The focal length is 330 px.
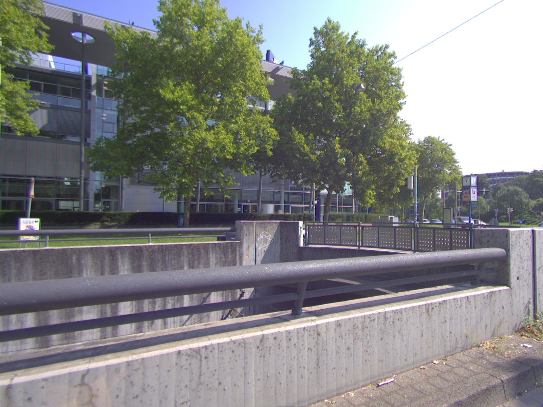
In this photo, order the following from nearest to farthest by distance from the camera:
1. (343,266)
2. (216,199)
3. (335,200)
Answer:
1. (343,266)
2. (335,200)
3. (216,199)

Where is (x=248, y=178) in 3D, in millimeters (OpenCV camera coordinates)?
(-3230, -3491, 48549)

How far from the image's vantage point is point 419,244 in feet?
27.6

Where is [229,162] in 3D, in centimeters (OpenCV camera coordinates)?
(-300, -288, 2475)

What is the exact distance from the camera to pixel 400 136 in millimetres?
27346

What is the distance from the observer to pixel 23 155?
36896 mm

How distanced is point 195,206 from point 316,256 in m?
30.3

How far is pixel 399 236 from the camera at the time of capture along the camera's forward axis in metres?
8.96

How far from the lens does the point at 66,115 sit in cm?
3867

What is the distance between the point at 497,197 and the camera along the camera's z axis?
7075cm

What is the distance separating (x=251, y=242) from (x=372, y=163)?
18.5 m

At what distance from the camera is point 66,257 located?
8398 mm

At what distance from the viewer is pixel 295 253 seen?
35.6ft

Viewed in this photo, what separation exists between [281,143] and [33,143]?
95.5ft

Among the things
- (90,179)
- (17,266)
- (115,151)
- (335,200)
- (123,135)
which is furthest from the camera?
(335,200)

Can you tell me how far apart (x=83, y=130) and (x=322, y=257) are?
3811cm

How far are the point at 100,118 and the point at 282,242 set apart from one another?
1401 inches

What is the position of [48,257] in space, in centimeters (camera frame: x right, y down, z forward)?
(-526, 123, 821)

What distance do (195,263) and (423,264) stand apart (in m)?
6.20

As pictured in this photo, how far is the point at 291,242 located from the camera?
35.9 feet

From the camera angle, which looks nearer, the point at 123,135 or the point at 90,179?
the point at 123,135

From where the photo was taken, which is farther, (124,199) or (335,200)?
(335,200)

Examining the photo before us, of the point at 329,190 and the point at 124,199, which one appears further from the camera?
the point at 124,199
